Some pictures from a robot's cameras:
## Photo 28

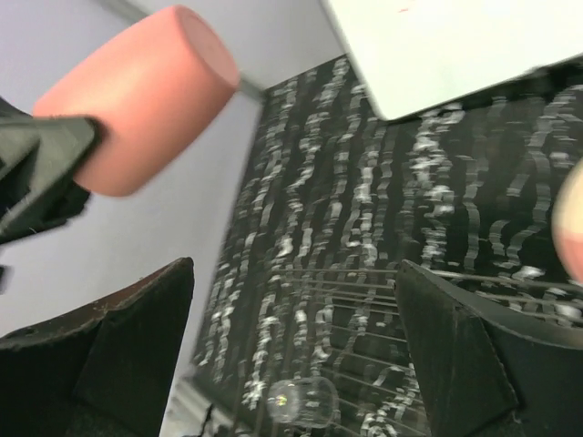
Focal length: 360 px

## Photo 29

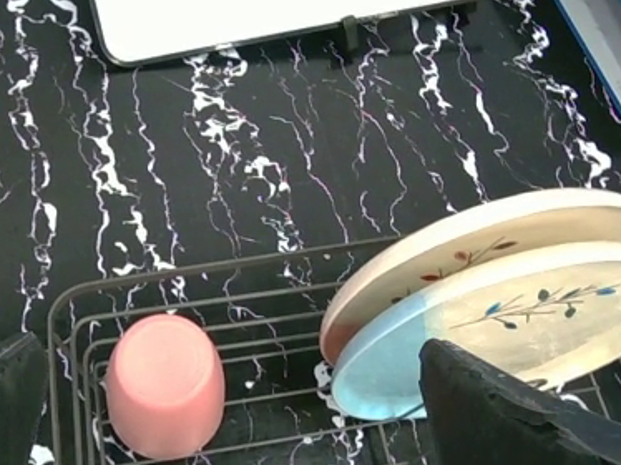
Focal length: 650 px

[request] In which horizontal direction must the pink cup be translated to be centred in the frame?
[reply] right
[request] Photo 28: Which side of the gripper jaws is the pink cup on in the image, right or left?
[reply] left
